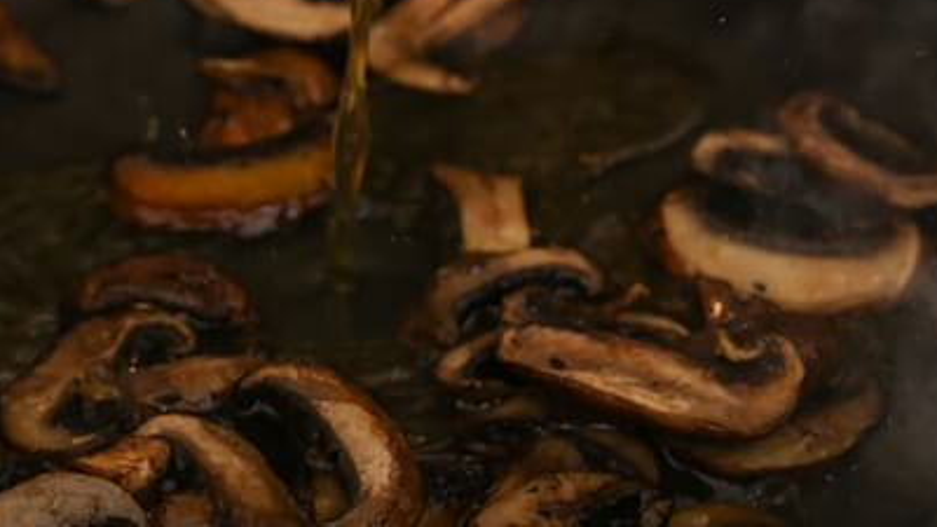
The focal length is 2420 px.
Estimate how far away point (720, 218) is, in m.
0.403
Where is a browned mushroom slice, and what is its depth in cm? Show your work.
Location: (659, 378)
Opposite edges: (495, 350), (795, 401)
Size in pixels = sqrt((795 - 495)^2 + (401 - 350)^2) = 304 px
Actual size: about 4.6 cm
Distance from the camera = focal length * actual size / size in pixels = 2420 * 4.6 / 304 = 36.6 cm
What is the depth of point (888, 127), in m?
0.414
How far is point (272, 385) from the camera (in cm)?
36.8
